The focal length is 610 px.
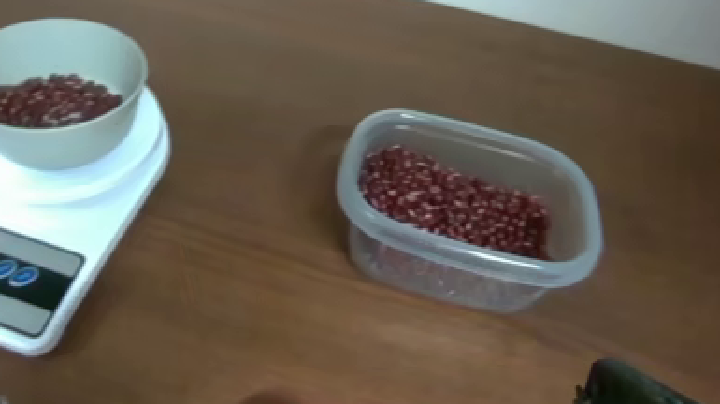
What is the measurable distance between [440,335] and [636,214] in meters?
0.222

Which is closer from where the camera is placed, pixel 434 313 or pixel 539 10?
pixel 434 313

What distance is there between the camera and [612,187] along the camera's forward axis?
0.537 meters

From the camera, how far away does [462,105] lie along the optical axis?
574mm

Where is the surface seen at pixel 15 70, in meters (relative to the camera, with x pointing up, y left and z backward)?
(0.093, 0.244, -0.401)

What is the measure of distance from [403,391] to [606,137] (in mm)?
342

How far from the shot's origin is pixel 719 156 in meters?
0.598

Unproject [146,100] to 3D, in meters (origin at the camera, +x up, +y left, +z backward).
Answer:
(0.076, 0.158, -0.433)

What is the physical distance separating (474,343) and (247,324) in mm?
144

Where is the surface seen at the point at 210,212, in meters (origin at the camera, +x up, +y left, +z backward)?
(-0.007, 0.108, -0.427)

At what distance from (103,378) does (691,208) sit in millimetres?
475

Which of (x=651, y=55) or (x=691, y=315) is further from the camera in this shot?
(x=651, y=55)

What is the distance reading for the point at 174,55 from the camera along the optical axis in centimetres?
54.3

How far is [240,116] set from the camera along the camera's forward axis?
1.649 feet

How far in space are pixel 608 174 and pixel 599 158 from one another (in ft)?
0.065

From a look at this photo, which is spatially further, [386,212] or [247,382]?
[386,212]

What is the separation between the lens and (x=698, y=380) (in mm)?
421

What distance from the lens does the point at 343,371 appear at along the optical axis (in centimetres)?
37.0

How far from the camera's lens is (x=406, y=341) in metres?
0.393

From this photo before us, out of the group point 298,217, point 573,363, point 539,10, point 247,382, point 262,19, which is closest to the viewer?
point 247,382

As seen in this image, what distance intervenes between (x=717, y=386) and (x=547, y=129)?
0.805 ft

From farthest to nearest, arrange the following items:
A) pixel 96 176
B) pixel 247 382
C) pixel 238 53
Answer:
pixel 238 53 > pixel 96 176 > pixel 247 382

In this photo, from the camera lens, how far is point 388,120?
1.376 feet
